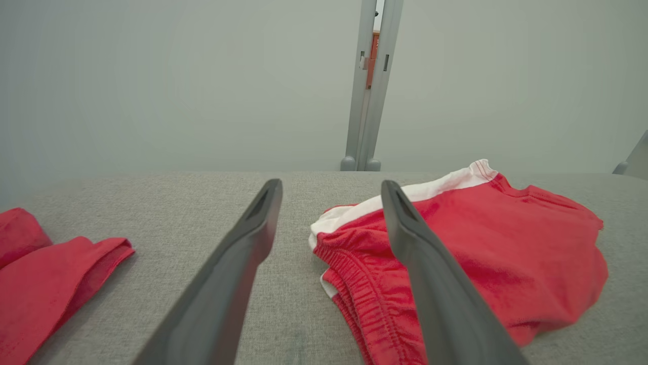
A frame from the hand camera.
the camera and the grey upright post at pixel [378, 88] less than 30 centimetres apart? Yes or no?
no
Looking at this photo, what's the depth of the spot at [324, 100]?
roughly 59.2 centimetres
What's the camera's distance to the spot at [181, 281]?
roughly 18.5 centimetres
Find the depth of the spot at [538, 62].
roughly 57.8 centimetres
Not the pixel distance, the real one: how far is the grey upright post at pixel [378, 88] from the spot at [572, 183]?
roughly 39.7 centimetres
